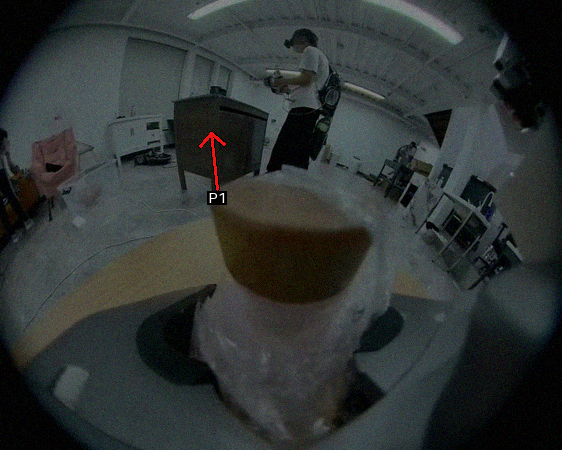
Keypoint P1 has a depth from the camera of 70 cm.
